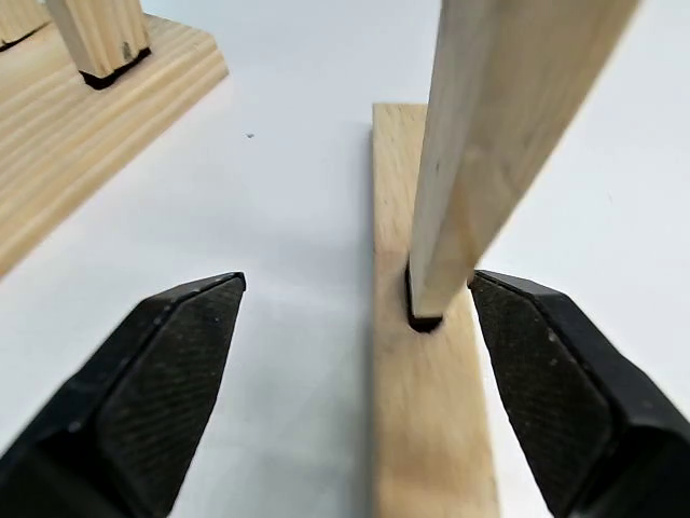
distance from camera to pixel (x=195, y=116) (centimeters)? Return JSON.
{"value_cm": 20.6}
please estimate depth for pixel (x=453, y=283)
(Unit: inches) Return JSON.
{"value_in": 3.5}
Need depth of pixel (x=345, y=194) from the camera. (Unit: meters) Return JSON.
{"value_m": 0.170}
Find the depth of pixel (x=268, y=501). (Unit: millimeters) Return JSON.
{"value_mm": 108}
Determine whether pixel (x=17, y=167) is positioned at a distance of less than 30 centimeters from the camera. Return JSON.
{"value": true}
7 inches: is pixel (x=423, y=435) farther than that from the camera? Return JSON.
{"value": false}
